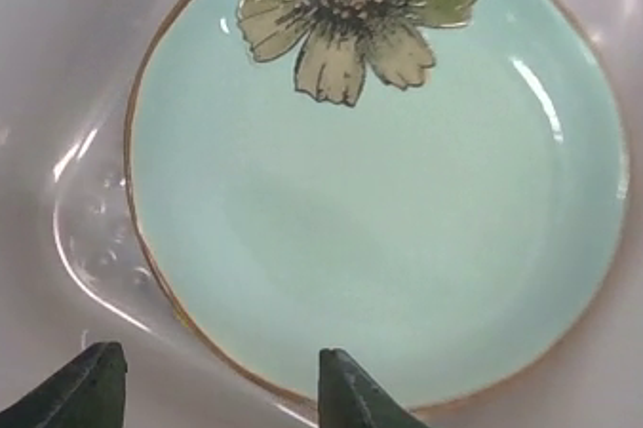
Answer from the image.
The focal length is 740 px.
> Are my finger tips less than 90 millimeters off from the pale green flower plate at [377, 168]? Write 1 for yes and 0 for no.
0
